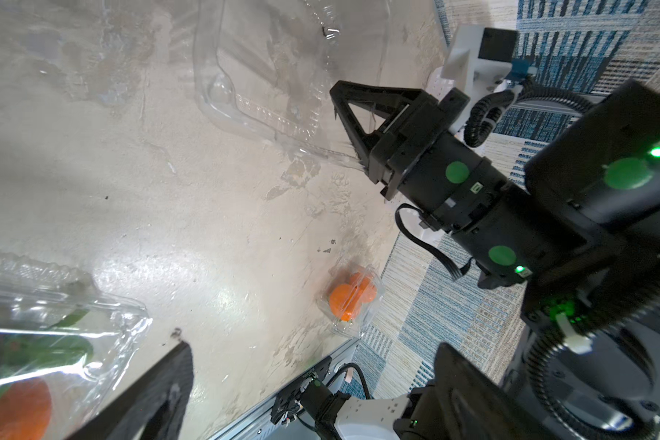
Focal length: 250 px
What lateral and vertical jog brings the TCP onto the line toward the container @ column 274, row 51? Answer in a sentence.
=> Translate 3.7 centimeters left and 11.0 centimeters up.
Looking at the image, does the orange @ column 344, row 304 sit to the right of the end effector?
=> yes
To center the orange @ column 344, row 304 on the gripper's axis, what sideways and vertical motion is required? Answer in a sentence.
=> The gripper should go 5.6 centimeters right and 26.9 centimeters down.
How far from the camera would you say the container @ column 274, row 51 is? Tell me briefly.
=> About 22.1 centimeters from the camera.
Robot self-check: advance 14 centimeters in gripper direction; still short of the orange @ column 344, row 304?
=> yes
